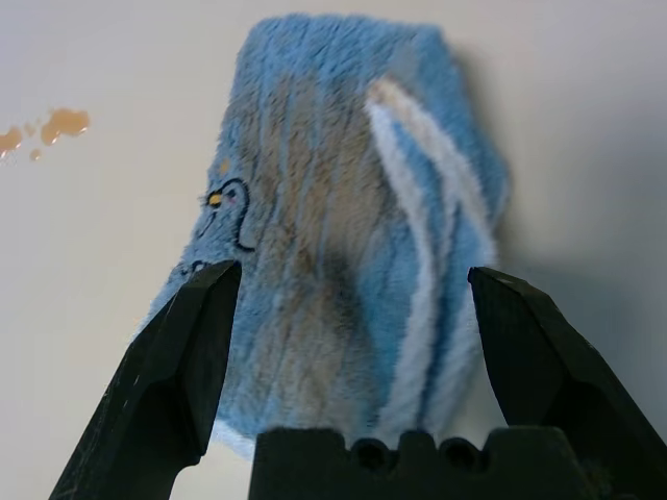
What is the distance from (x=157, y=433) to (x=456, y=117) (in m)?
0.13

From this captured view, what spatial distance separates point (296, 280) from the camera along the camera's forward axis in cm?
15.4

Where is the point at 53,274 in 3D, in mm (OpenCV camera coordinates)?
(-145, 13, 215)

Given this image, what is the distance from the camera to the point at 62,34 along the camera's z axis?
0.23 metres

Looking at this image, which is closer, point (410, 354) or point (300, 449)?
point (300, 449)

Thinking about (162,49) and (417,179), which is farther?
(162,49)

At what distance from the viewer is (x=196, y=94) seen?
7.78 inches

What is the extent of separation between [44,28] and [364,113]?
21.4cm

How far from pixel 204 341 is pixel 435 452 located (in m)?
0.05

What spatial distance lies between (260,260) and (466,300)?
3.01 inches

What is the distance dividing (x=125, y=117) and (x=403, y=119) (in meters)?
0.15

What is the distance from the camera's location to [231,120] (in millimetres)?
164

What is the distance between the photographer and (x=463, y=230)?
0.14m

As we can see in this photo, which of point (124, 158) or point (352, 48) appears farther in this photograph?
point (124, 158)

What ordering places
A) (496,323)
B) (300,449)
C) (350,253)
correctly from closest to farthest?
(300,449) < (496,323) < (350,253)

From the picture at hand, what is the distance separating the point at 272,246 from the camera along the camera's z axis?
0.16m

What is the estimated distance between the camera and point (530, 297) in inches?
3.80

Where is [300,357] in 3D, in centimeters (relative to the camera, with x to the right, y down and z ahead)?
(-1.0, 4.0, 15.2)

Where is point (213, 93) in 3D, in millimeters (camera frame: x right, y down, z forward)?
(-55, -74, 194)

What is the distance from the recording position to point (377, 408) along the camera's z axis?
14.6 centimetres

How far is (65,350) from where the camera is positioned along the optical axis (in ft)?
0.68

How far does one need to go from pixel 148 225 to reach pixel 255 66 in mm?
93

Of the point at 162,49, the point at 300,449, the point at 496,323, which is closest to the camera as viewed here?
the point at 300,449
